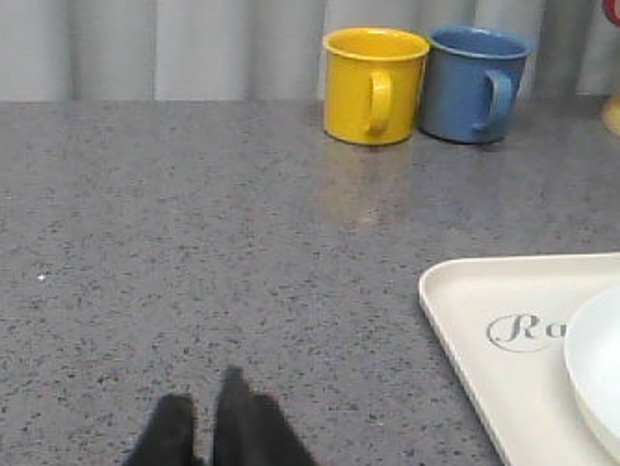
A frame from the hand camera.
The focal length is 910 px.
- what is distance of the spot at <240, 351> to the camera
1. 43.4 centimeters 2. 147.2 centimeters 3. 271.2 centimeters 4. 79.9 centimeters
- 1
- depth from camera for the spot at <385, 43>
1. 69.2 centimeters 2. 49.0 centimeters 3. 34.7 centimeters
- 1
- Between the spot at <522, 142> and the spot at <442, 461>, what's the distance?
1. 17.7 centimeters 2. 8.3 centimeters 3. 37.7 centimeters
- 3
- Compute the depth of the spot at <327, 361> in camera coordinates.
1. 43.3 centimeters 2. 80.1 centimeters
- 1
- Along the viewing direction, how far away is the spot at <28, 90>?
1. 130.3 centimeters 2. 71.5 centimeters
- 2
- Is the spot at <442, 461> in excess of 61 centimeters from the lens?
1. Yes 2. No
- 2
